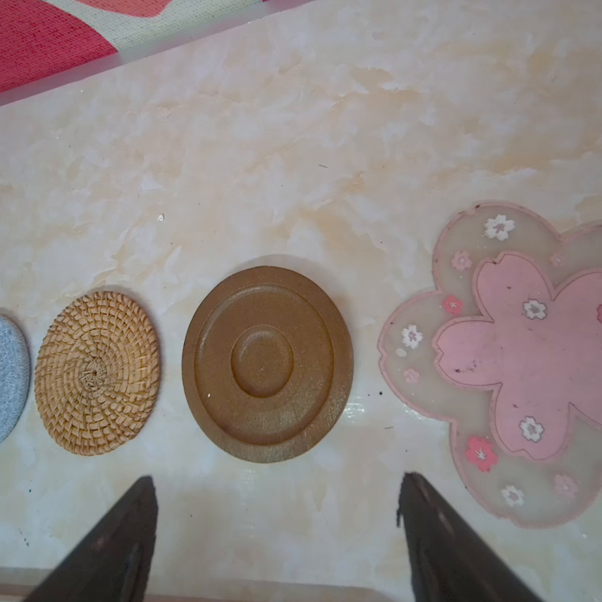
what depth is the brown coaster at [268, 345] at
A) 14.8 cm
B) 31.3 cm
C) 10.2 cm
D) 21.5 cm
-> D
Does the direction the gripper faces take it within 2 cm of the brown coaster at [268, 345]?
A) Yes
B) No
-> B
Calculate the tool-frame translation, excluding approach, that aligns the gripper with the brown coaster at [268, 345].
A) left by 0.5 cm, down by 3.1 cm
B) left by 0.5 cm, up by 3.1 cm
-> A
